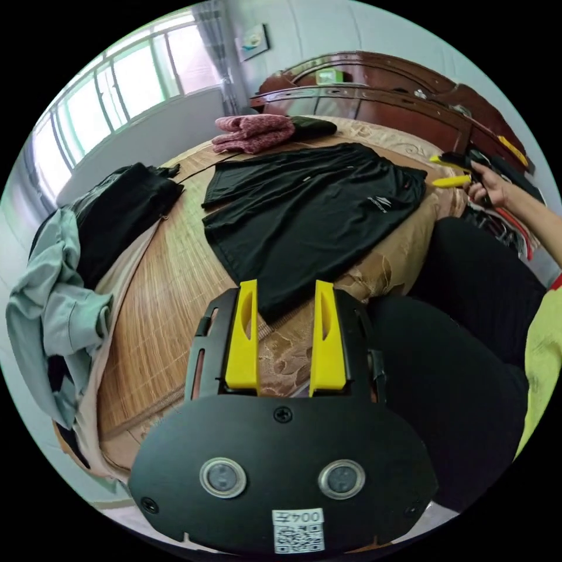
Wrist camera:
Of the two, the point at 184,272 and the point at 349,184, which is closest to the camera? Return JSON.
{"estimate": "point at 184,272"}
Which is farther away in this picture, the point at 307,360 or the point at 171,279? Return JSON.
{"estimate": "point at 171,279"}
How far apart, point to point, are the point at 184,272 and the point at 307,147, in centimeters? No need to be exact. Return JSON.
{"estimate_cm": 68}
